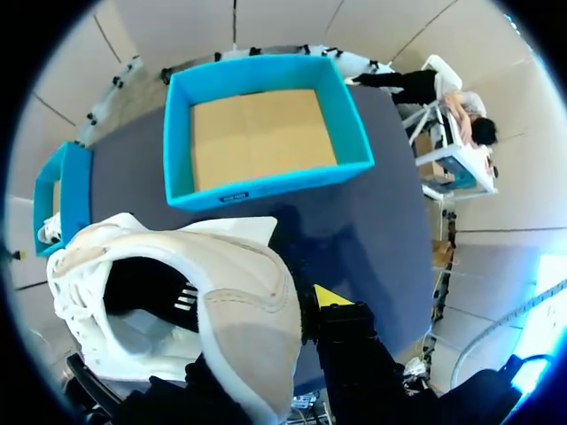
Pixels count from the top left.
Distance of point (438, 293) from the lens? 1.46 metres
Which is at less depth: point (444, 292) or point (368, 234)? point (368, 234)
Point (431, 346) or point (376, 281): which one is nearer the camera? point (376, 281)
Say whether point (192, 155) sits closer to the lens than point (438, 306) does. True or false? true
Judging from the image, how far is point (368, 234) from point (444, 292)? 1.98 metres
